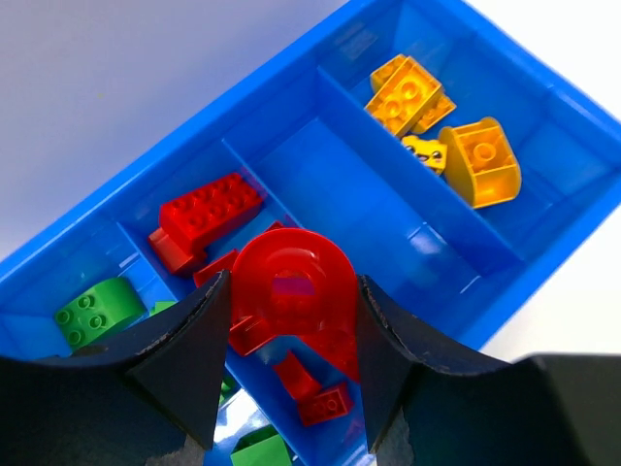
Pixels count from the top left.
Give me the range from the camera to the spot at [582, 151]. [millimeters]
Around 235 mm.
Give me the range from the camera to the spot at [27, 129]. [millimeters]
Around 212 mm.
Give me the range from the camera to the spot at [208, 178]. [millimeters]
Around 261 mm.
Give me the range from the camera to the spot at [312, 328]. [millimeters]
Around 142 mm.
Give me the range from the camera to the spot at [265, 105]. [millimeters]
Around 247 mm.
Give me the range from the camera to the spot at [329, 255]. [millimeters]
Around 138 mm.
